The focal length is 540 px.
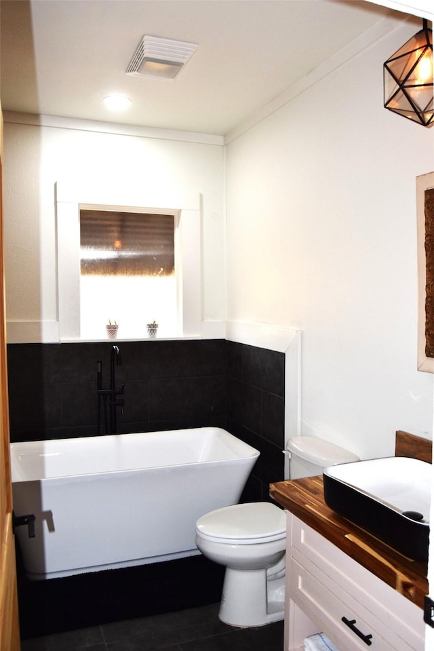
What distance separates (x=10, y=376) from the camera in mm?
3646

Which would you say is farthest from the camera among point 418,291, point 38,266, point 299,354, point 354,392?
point 38,266

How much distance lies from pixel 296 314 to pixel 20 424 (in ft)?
6.64

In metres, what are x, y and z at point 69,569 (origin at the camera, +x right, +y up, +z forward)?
(-0.82, -1.36, 3.01)

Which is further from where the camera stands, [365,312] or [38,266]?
[38,266]

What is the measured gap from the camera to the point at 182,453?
12.5 feet

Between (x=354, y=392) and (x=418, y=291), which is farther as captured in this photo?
(x=354, y=392)

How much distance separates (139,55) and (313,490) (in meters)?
2.23

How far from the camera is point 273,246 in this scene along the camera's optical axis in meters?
3.42

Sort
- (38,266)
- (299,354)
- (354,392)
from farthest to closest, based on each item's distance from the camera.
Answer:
1. (38,266)
2. (299,354)
3. (354,392)

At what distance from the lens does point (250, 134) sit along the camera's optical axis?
3.73 metres

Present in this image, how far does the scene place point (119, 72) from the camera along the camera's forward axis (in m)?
2.94

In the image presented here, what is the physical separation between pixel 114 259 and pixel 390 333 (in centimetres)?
240

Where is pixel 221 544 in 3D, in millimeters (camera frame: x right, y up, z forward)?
(22, -1079, 2654)

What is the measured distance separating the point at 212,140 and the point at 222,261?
36.3 inches

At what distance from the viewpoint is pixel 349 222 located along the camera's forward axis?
2635mm

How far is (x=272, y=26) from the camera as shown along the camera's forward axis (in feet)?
8.02

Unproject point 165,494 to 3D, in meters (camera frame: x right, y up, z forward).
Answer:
(-0.30, -0.97, 3.09)

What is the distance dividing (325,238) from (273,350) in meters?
0.85

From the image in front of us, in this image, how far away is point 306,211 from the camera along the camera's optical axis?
119 inches

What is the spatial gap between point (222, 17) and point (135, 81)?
868 mm

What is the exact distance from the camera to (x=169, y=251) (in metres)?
4.26

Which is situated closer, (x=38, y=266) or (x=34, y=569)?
(x=34, y=569)
